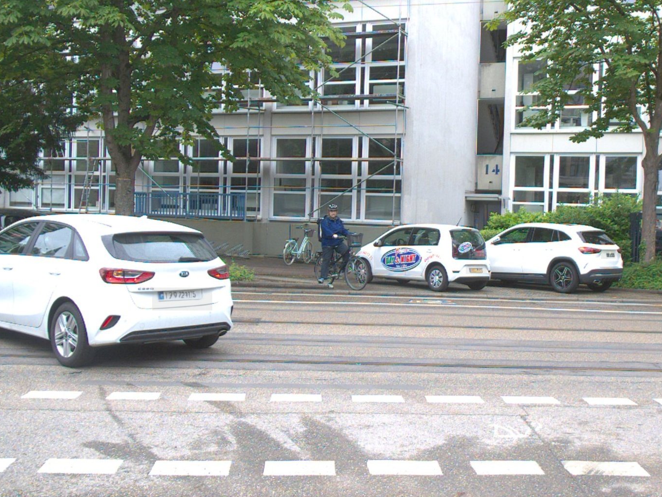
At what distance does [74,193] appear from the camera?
3301 cm

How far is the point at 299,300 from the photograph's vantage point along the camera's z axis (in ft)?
49.1

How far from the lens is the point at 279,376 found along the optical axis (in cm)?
789

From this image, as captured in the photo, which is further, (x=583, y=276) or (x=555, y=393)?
(x=583, y=276)

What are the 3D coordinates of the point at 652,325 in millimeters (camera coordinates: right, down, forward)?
(5098, 1162, 12237)

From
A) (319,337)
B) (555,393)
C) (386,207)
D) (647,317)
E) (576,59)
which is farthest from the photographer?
(386,207)

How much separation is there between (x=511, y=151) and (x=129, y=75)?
56.9 feet

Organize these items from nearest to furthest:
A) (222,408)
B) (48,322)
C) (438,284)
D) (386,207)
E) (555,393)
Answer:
(222,408)
(555,393)
(48,322)
(438,284)
(386,207)

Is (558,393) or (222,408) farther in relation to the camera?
(558,393)

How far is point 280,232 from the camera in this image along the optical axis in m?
27.4

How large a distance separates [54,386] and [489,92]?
93.0 feet

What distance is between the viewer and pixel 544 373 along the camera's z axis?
8238 mm

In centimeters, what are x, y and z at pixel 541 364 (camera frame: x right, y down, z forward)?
(234, 123, 865)

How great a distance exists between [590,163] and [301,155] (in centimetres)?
1145

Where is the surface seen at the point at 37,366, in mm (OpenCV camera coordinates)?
(-2938, 1131, 8114)

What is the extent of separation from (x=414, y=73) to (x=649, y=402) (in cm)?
2059

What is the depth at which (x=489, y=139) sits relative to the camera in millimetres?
36794

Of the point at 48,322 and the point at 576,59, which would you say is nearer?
the point at 48,322

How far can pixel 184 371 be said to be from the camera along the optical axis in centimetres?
806

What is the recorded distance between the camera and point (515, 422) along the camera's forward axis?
6.38 metres

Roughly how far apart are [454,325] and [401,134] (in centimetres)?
1576

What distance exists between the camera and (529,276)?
62.4ft

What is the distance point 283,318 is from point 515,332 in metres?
3.49
